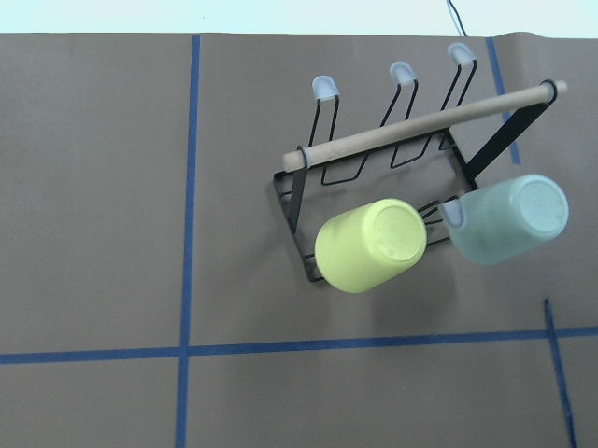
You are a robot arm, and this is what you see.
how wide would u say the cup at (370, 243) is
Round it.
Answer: 6 cm.
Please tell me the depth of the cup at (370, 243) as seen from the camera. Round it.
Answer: 33 cm.
